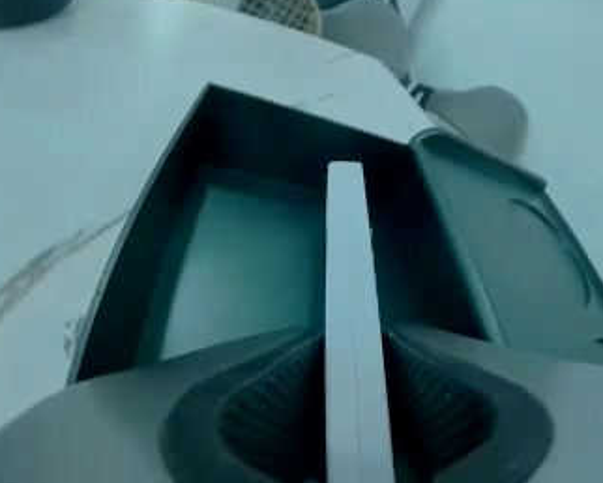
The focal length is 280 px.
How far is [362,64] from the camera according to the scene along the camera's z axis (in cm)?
41.4

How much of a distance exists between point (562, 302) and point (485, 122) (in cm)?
117.0

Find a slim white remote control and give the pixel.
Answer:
[351,324]

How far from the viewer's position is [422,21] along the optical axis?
1213 millimetres

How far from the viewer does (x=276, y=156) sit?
16.7 centimetres

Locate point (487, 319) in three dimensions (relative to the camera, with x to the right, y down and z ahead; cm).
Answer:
(7.3, 3.4, 10.0)

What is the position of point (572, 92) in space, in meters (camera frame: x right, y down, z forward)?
(1.038, -0.531, 0.689)

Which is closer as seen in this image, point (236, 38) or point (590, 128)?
point (236, 38)

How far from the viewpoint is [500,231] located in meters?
0.139

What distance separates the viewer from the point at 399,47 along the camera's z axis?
0.984 meters

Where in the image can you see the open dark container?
[137, 268]

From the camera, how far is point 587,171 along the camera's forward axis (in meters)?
0.715

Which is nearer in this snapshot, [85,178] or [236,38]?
[85,178]

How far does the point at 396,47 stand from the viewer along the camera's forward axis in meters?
0.986

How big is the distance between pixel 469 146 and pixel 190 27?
33.4cm

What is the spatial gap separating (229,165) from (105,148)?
78mm

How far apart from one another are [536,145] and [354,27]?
36.89 inches

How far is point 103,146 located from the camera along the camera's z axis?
152mm

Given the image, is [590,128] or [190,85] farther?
[590,128]
